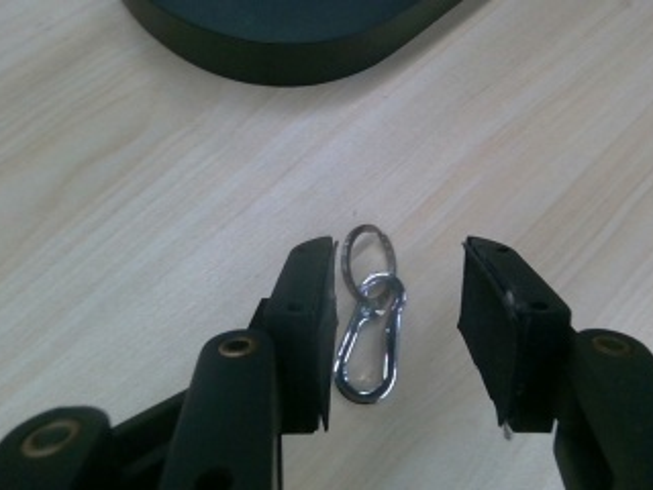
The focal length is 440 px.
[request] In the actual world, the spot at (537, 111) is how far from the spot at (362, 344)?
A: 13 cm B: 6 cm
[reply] A
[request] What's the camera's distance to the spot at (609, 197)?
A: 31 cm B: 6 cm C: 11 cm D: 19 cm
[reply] D
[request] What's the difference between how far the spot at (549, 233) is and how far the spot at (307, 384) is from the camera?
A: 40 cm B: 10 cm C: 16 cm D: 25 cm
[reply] B
